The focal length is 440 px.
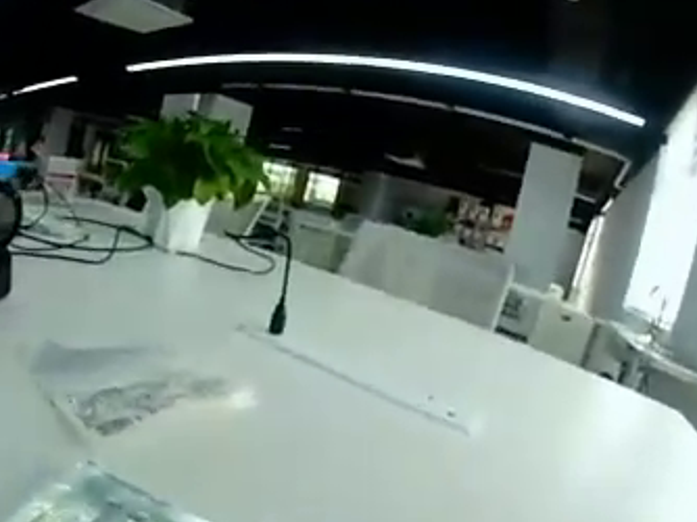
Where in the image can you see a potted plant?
(186, 161)

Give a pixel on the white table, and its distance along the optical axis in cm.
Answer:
(558, 516), 26.8 cm

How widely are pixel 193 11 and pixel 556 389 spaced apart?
433.9 centimetres

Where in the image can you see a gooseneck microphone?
(282, 274)

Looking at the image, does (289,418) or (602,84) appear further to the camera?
(602,84)

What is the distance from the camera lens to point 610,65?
9.158 ft

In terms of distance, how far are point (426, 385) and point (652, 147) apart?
4.64 metres

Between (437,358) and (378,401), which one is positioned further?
(437,358)

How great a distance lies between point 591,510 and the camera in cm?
28.3

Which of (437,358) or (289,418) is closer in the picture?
(289,418)

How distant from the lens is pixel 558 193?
4989 mm

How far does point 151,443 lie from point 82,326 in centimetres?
21.2

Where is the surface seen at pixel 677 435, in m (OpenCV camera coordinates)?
(0.559, 0.252, 0.545)

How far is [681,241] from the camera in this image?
2354 mm

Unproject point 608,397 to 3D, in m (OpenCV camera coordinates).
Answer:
(0.467, 0.218, 0.662)

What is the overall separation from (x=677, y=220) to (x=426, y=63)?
253.3cm

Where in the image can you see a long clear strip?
(370, 381)

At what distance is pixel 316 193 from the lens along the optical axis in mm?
5596

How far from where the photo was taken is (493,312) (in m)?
1.04

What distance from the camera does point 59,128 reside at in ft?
16.56

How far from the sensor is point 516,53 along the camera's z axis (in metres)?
3.23
